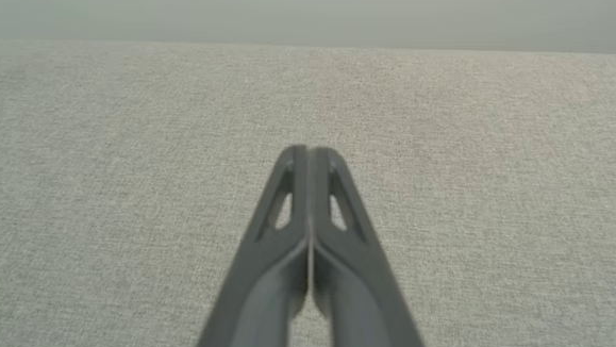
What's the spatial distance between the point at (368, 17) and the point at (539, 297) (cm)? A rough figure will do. 49 centimeters
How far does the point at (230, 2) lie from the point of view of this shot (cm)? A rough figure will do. 70 centimeters
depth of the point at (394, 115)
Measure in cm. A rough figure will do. 38 centimeters
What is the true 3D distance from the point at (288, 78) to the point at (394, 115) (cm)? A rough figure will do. 10 centimeters
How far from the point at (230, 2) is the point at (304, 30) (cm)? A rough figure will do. 11 centimeters
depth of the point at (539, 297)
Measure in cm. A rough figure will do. 27 centimeters
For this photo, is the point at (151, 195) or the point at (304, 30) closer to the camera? The point at (151, 195)
